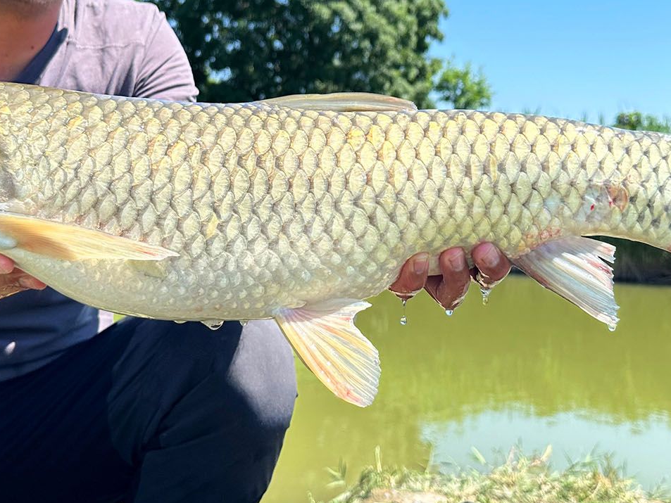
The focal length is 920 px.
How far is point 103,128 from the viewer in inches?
52.7

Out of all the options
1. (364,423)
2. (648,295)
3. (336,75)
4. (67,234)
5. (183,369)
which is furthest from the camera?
(336,75)

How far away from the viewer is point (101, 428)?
1.71 metres

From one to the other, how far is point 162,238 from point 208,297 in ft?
0.35

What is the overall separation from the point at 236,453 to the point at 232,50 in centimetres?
1599

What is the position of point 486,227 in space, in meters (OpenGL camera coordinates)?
(0.23, 0.04, -1.43)

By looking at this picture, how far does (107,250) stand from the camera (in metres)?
1.27

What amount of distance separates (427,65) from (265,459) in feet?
56.3

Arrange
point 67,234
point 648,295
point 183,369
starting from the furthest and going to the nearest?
point 648,295, point 183,369, point 67,234

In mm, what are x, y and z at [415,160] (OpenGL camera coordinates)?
(120, 139, -1394)

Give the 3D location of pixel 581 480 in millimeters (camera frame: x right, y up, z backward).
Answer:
(736, -680, -2842)

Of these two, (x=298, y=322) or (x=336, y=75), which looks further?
(x=336, y=75)

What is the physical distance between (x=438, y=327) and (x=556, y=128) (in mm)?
5127

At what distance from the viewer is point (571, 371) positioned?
4956mm

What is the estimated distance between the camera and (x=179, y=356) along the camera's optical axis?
5.41 feet

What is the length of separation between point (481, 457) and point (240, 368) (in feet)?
5.73

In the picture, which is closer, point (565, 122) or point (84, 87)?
point (565, 122)

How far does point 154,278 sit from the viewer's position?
133 centimetres

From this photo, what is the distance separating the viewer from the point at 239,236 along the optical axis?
1344 mm

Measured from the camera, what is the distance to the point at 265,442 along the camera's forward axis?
1699 mm

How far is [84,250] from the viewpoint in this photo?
1.27 meters

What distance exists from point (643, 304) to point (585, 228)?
6.12 meters

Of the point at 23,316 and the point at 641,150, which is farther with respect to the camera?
the point at 23,316
